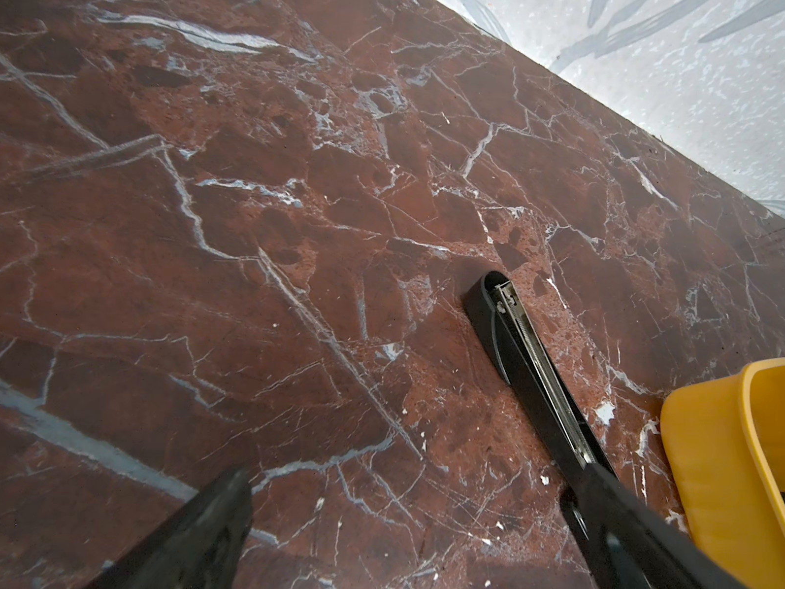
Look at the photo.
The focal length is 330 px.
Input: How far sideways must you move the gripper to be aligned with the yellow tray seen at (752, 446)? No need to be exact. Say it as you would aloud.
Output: eight inches right
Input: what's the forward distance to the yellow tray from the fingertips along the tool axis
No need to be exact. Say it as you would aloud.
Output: three inches
